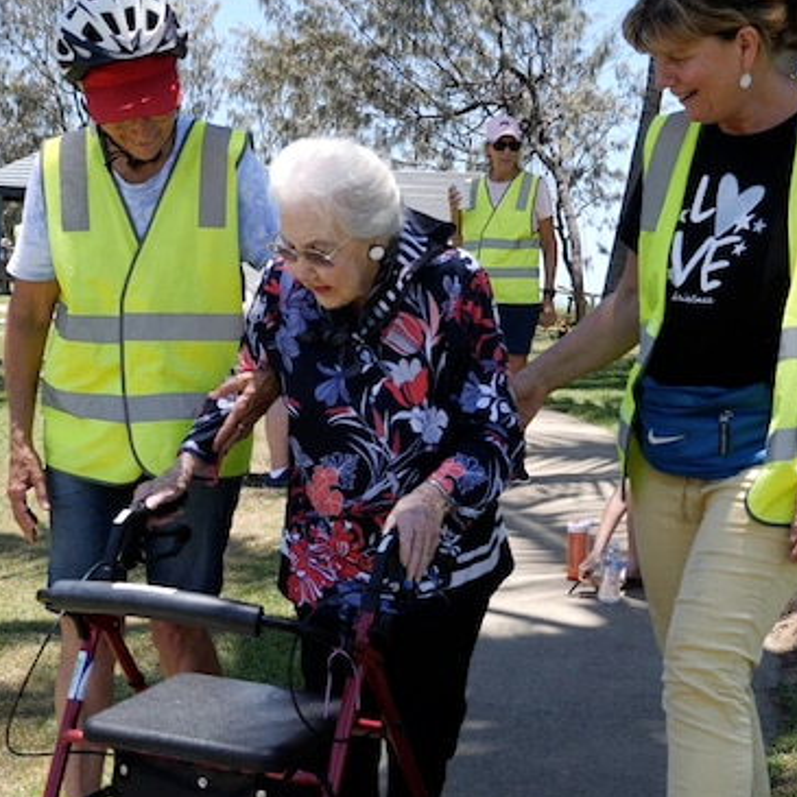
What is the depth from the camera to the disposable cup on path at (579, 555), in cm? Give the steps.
Edge pixels: (579, 519), (578, 578)
Physical size across the view ≈ 25.2 cm
Size in pixels = √((579 − 578)² + (578 − 519)²) = 59 px
Focal length ≈ 1750 px
Distance from the camera = focal length × physical size ÷ size in pixels = 1750 × 25.2 ÷ 59 = 747.5 cm
